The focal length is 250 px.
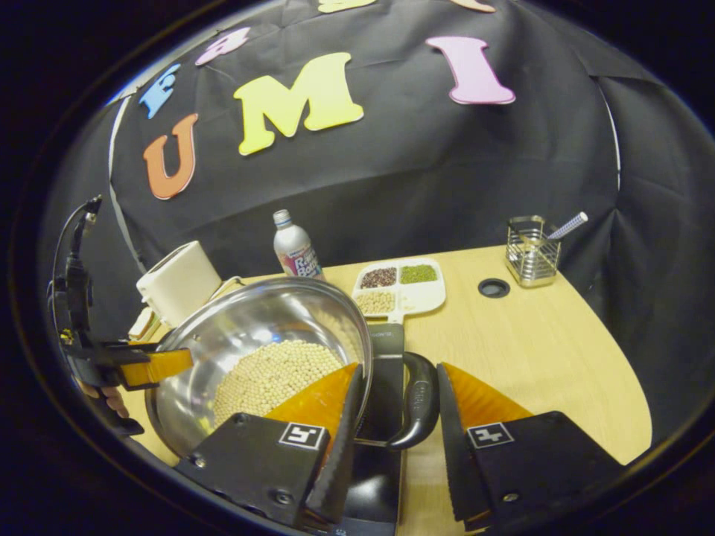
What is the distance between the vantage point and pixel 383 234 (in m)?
0.631

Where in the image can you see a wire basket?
(530, 260)

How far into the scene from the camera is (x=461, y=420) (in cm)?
6.6

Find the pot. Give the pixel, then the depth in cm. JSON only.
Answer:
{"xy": [251, 328], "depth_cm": 26.7}

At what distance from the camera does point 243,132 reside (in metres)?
0.539

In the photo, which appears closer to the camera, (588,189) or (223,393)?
(223,393)

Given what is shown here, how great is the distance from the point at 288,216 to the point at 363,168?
279 mm

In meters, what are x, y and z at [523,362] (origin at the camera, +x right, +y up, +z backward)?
(0.188, -0.126, -0.207)

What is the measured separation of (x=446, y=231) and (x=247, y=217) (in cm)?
58.3

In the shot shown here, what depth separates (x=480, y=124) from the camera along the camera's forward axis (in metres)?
0.417

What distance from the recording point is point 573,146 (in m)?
0.341

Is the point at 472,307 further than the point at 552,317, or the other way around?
the point at 472,307

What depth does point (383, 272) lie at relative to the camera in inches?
18.64

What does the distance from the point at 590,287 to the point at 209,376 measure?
3.440 feet

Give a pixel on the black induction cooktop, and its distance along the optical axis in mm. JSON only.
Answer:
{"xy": [383, 351], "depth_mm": 237}

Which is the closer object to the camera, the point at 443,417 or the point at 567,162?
the point at 443,417

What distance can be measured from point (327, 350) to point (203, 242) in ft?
2.445

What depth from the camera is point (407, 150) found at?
0.502 metres

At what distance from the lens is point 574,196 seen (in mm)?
416

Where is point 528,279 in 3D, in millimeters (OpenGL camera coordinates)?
(265, -19, -303)
